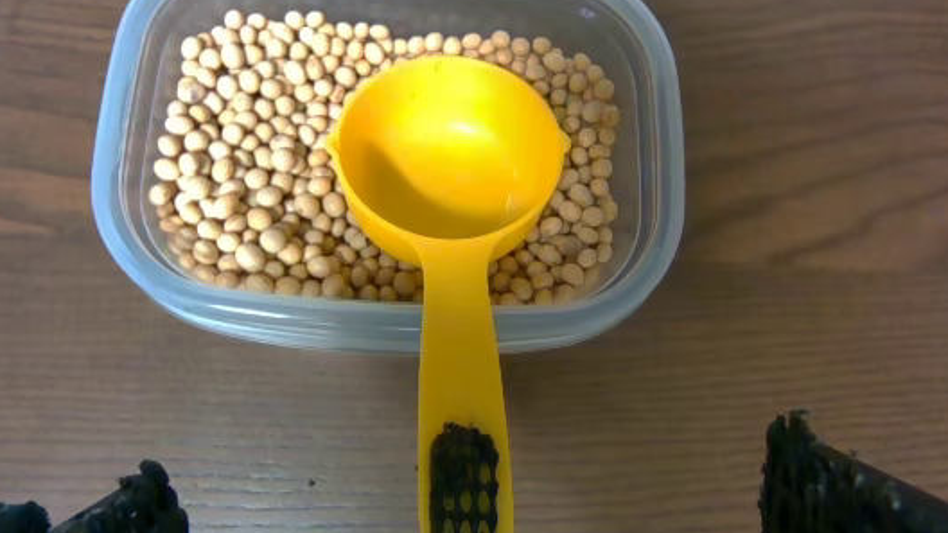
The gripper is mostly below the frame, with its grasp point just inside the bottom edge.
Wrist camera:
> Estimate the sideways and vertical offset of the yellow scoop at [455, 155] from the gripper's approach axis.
right by 0.1 cm, then up by 3.4 cm
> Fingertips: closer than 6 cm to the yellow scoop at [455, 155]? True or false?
false
